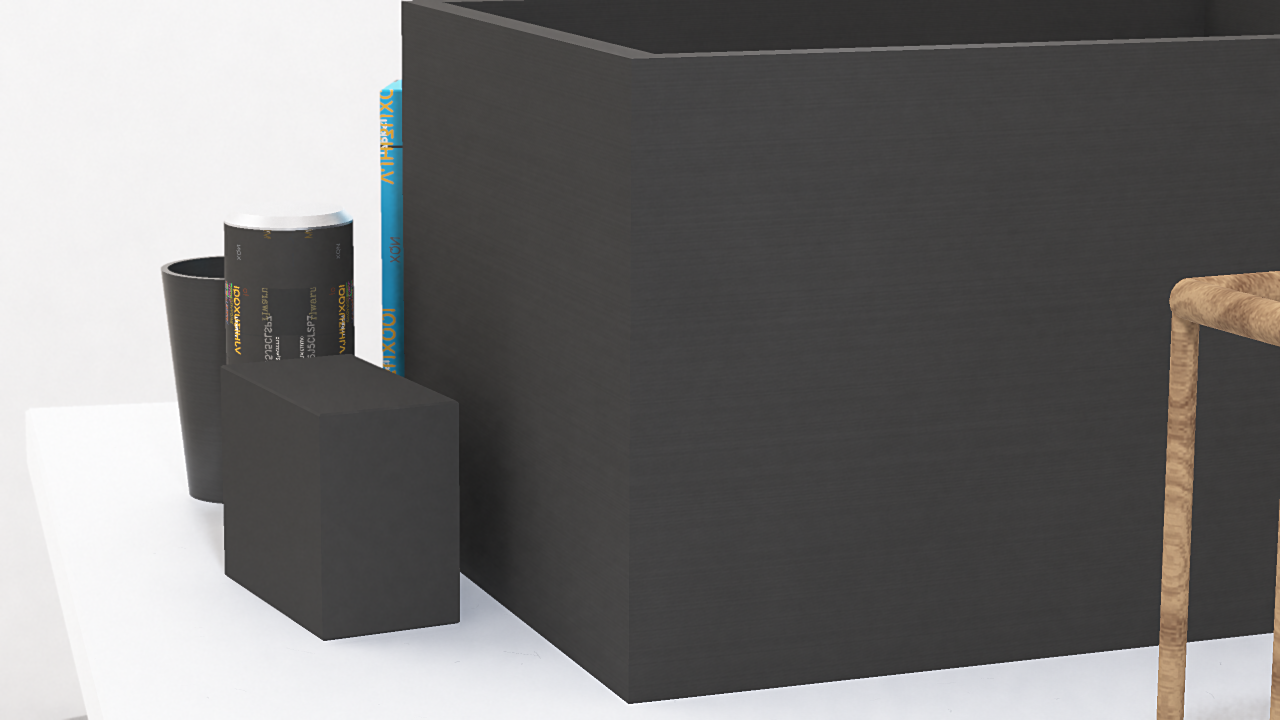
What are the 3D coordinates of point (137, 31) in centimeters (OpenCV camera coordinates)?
(-59.2, -38.7, 366.3)

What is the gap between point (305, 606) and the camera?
1144 millimetres

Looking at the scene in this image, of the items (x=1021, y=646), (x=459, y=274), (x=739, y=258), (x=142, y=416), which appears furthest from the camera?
(x=142, y=416)

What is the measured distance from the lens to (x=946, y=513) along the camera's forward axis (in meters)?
1.091

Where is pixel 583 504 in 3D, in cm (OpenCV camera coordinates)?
(-2.0, 5.1, 108.9)

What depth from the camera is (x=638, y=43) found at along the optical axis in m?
1.282

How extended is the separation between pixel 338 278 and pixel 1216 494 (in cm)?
36.9

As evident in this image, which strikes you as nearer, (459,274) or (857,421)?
(857,421)

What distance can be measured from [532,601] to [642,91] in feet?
0.729

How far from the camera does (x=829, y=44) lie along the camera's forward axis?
1.313m

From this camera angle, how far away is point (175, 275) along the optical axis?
1320 mm

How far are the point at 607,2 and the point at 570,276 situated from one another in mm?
221

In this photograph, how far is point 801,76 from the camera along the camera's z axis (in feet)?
3.414

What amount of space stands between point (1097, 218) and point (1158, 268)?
3.2 cm

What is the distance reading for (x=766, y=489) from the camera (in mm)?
1064

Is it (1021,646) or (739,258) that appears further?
(1021,646)

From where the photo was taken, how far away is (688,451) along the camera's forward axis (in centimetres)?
105.0

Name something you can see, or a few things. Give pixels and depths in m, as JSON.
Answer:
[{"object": "box", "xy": [341, 494], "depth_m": 1.125}]
